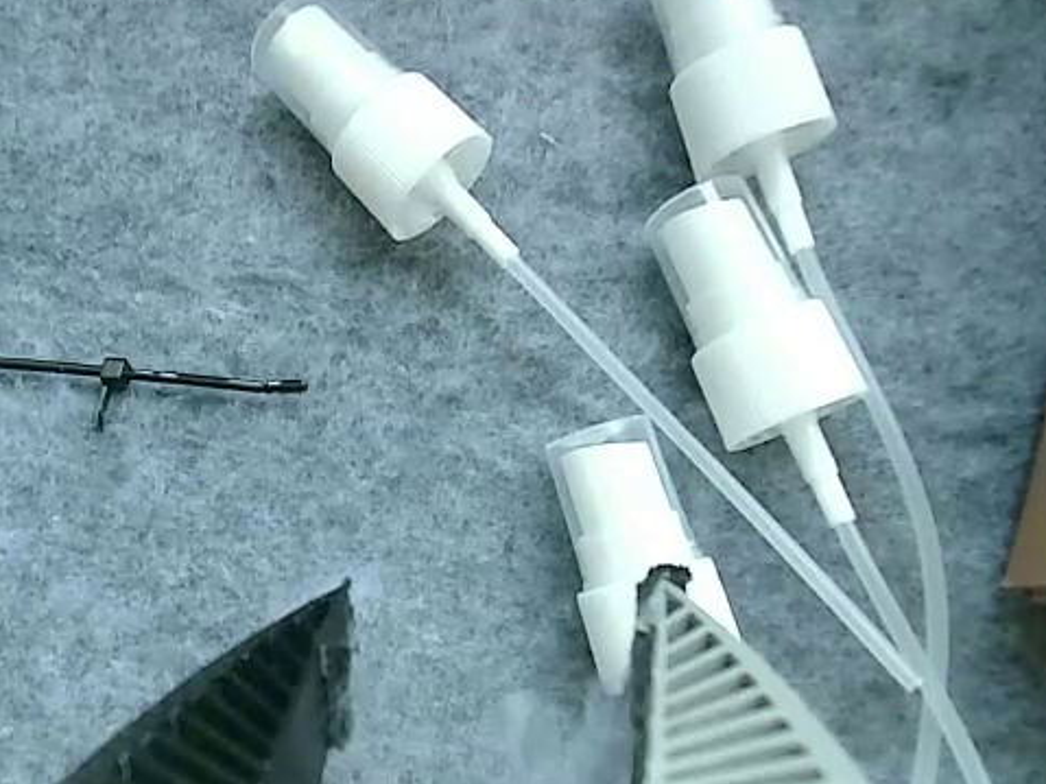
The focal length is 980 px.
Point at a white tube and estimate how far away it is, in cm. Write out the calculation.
Location: (523, 274)
Endpoints: (511, 259), (916, 684)
Size in the image = √((916 − 511)² + (684 − 259)²) = 587 px
Actual size ≈ 9.4 cm
Distance = focal length × actual size ÷ size in the image = 980 × 9.4 ÷ 587 = 15.7 cm
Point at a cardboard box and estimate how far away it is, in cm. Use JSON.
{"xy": [1042, 568], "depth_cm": 15.0}
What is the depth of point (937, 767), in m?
0.160
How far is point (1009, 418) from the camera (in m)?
0.164
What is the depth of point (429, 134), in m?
0.157
